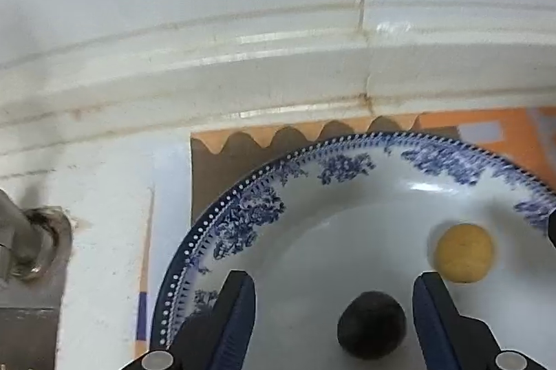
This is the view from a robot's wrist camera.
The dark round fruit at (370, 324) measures 0.03m across.
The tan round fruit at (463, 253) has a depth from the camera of 0.17m.
